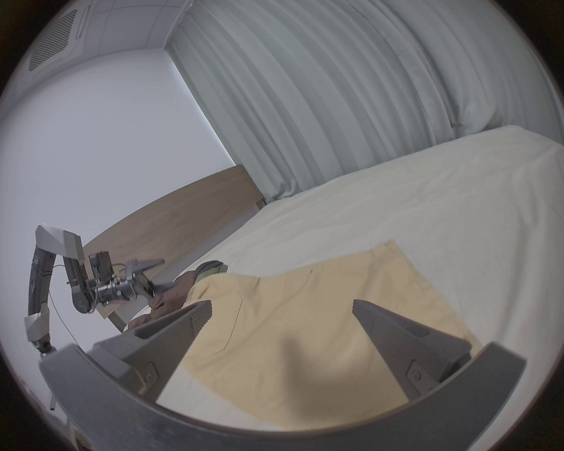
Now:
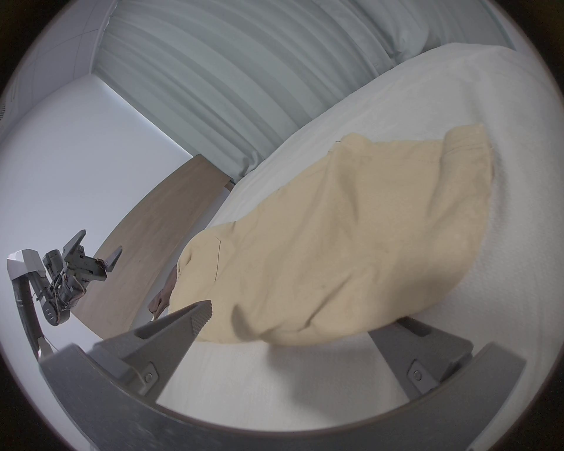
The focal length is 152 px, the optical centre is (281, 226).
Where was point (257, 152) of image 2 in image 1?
[296, 181]
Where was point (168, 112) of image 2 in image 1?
[225, 115]
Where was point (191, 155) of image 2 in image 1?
[234, 163]
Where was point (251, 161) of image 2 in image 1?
[288, 188]
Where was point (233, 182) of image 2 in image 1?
[264, 202]
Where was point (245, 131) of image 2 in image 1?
[291, 159]
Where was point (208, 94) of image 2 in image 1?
[267, 112]
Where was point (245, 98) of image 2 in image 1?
[301, 129]
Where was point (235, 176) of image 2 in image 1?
[268, 197]
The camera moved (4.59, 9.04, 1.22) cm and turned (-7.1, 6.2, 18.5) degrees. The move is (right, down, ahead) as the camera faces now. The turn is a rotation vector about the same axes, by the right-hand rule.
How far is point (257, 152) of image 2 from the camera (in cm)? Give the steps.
In image 1: (296, 181)
Lens distortion: small
With the camera's turn undone = (296, 181) rotated by (7.1, -6.2, -18.5) degrees = (261, 160)
Disparity in y = 160 - 152 = 8 px, too small to triangulate
Depth: about 114.7 cm
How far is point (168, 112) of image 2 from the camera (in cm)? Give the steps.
In image 1: (225, 115)
Lens distortion: too large to triangulate
Depth: about 90.2 cm
